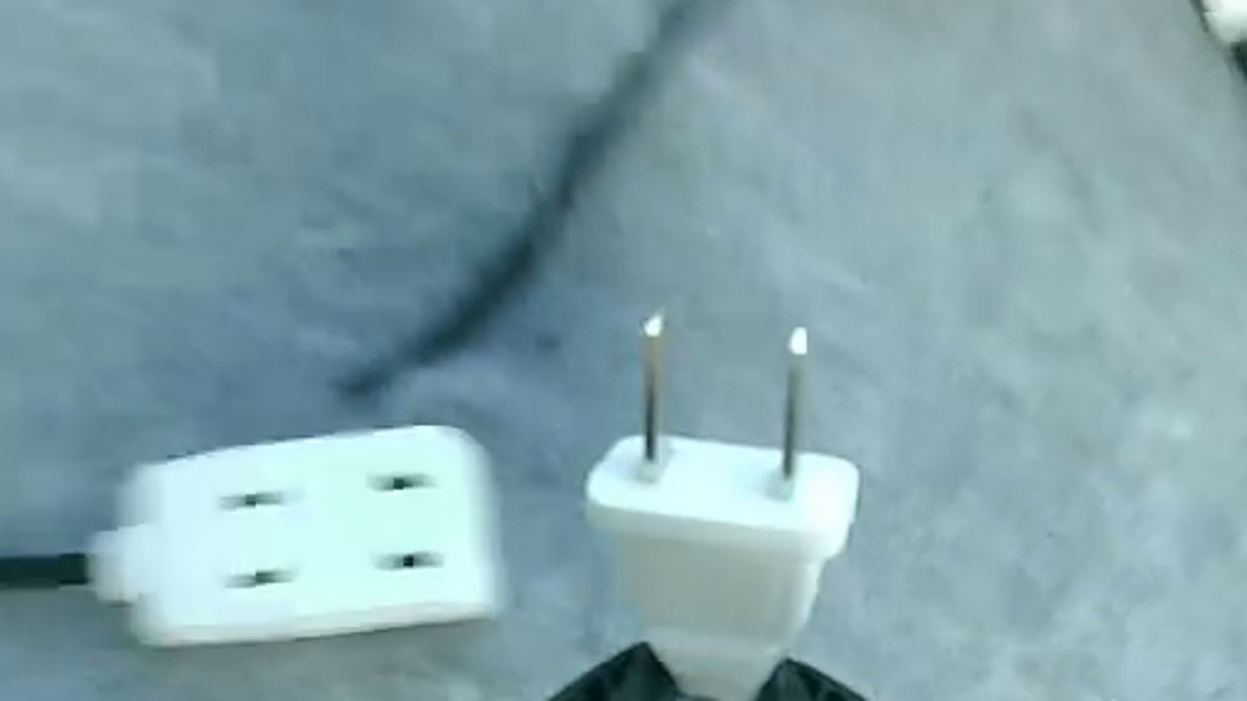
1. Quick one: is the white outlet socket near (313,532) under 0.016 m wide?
no
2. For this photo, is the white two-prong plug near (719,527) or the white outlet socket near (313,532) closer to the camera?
the white two-prong plug
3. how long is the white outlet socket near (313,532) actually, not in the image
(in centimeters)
about 6.9 cm
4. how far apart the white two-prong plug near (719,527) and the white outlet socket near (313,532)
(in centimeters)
about 9.7 cm
